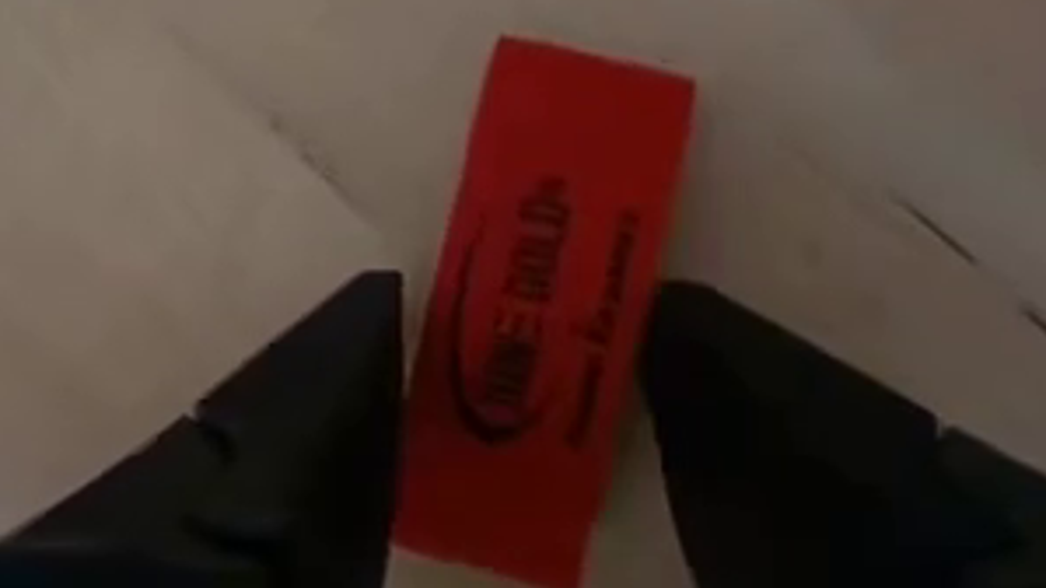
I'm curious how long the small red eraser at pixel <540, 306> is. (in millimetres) about 46 millimetres
